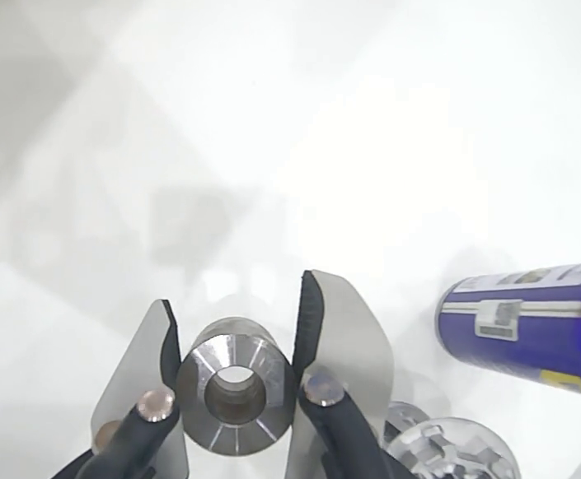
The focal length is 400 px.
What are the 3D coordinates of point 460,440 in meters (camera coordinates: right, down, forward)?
(0.062, 0.075, 0.145)

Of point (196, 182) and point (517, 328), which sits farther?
point (196, 182)

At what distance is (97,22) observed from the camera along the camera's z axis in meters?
0.21

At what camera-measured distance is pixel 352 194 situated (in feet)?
0.68

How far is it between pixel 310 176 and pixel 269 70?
0.06 m

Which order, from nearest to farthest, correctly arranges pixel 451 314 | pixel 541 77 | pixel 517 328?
pixel 517 328
pixel 451 314
pixel 541 77

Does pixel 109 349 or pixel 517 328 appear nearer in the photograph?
pixel 517 328

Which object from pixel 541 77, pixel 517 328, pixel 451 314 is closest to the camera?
pixel 517 328

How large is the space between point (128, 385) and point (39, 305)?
0.13 meters

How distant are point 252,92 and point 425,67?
0.09m

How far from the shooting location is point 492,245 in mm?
211

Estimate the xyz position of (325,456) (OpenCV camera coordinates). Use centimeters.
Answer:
(0.7, 4.3, 7.5)

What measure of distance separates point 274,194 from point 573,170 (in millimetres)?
158

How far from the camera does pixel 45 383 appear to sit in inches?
7.21

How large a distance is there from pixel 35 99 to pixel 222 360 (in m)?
0.18

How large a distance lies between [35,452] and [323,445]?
0.18 m

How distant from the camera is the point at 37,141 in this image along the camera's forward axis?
0.20m

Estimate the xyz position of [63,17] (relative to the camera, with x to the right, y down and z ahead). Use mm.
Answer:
(-120, -117, 208)

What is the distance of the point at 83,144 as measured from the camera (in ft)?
0.66

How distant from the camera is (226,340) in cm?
10.4

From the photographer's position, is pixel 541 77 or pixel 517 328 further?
pixel 541 77

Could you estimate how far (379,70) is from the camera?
21.8 cm

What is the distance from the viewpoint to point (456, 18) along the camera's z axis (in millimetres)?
226
